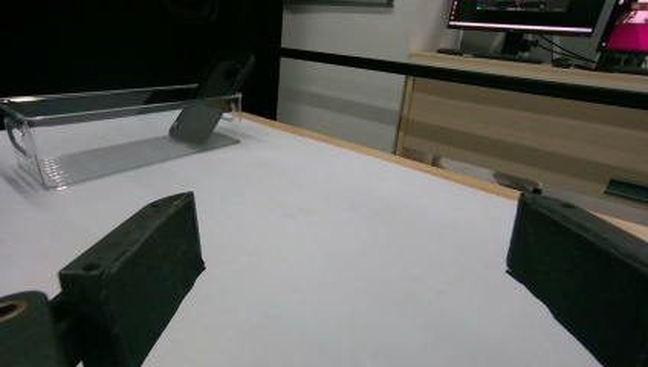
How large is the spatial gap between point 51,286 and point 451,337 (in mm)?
256

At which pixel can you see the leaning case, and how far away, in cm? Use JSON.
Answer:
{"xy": [208, 100], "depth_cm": 43.6}

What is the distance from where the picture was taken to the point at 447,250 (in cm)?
29.1

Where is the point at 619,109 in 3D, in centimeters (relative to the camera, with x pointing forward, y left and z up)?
(110.2, -99.0, 24.6)

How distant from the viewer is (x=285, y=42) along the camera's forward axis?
1767mm

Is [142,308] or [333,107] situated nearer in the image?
[142,308]

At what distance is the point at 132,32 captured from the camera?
1.094 m

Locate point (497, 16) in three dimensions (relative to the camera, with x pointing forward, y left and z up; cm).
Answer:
(154.8, -81.7, 78.4)

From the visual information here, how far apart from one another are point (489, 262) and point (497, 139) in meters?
1.246

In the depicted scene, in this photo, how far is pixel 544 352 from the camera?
0.650 feet

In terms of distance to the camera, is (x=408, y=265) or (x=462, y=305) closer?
(x=462, y=305)

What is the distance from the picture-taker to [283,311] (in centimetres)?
21.1

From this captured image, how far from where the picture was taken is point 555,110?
1.209 m

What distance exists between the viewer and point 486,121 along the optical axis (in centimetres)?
135.9

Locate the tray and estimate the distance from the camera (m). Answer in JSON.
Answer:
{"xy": [48, 146], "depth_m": 0.314}

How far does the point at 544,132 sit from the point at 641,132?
26.5 cm

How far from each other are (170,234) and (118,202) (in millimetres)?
288

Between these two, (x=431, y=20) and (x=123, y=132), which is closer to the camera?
(x=123, y=132)

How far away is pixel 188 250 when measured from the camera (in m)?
0.088
